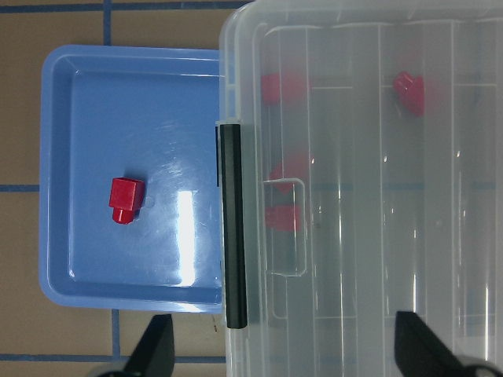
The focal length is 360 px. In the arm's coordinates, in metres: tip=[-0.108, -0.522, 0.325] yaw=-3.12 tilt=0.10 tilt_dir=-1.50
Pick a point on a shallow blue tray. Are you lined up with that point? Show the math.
Shallow blue tray: at (130, 111)
Where the gripper would land: (266, 229)
Gap right in the picture ≈ -0.178 m
Gap up in the picture ≈ 0.159 m
Picture right, in the arm's axes = (cos(yaw), sin(yaw)) = (cos(-3.12), sin(-3.12)) = (-1.000, -0.022)
Picture up, in the arm's axes = (-sin(yaw), cos(yaw)) = (0.022, -1.000)
Move = gap right · picture right + gap up · picture up = -0.178 · (-1.000, -0.022) + 0.159 · (0.022, -1.000) = (0.181, -0.155) m
Goal = tip + move = (-0.108, -0.522) + (0.181, -0.155) = (0.073, -0.677) m
Distance to move = √(0.181² + (-0.155)²) = 0.238 m
Lined up (within 0.02 m)? 0.238 ≥ 0.02, so no
